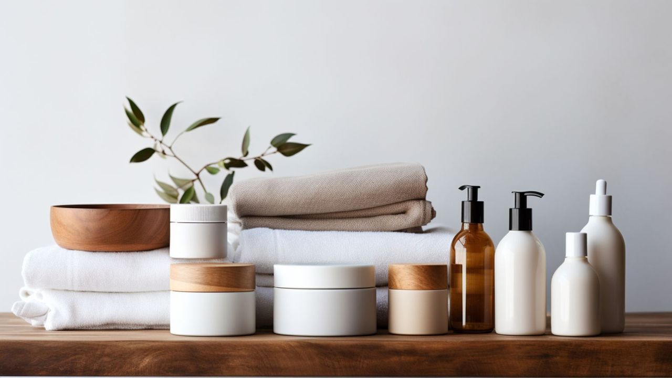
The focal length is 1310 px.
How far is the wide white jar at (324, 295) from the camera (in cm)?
155.1
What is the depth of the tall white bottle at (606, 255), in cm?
159.5
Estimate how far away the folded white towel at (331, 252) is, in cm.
164.0
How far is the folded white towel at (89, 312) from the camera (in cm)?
161.5
